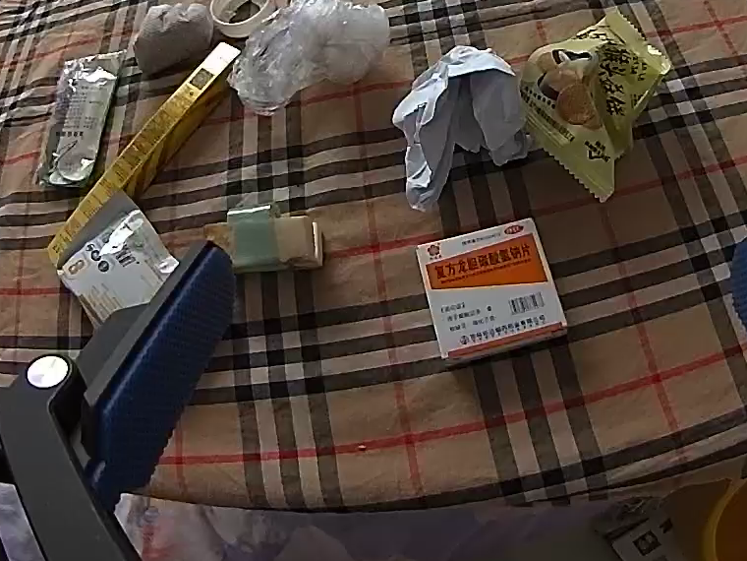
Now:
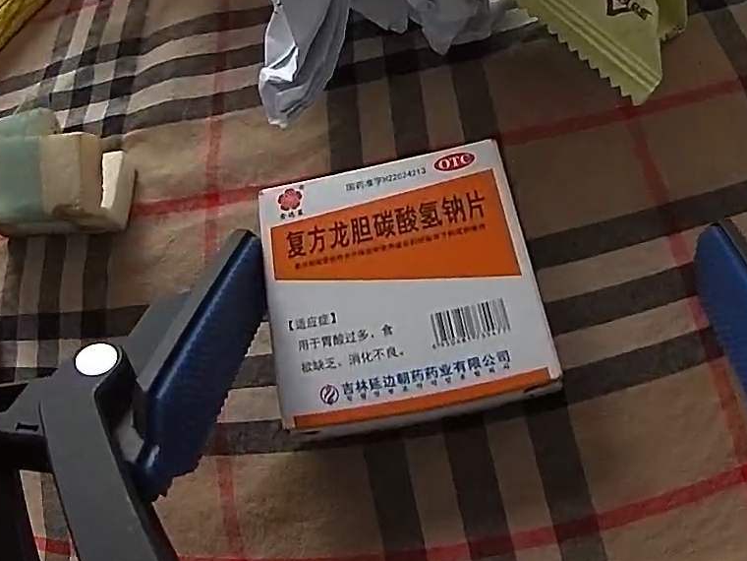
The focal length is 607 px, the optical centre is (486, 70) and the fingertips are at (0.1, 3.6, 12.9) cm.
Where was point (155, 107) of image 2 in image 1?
[327, 193]
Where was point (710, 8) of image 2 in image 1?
[647, 135]
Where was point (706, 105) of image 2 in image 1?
[640, 194]
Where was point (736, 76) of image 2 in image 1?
[658, 177]
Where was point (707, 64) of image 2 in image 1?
[642, 170]
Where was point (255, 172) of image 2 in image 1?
[399, 232]
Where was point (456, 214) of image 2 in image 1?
[517, 254]
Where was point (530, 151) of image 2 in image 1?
[548, 219]
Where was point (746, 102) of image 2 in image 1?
[662, 192]
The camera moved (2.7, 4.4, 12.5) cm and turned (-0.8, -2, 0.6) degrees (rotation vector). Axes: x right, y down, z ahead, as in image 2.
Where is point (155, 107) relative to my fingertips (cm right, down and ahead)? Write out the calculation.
Match in image 1: (327, 193)
Lens distortion: too large to triangulate
Depth ~ 15.0 cm
Right of the camera ~ -9.2 cm
Down from the camera ~ 1.0 cm
From the fingertips = (right, down, depth) - fingertips = (-9.2, 1.0, 15.0) - (0.1, 3.6, 12.9) = (-9.3, -2.6, 2.1) cm
Would closing now pinch that exact spot? no
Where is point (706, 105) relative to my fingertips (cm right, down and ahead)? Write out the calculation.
Match in image 1: (640, 194)
Lens distortion: too large to triangulate
Depth ~ 13.9 cm
Right of the camera ~ 5.3 cm
Down from the camera ~ 0.8 cm
From the fingertips = (right, down, depth) - fingertips = (5.3, 0.8, 13.9) - (0.1, 3.6, 12.9) = (5.2, -2.8, 1.0) cm
Would closing now pinch that exact spot? no
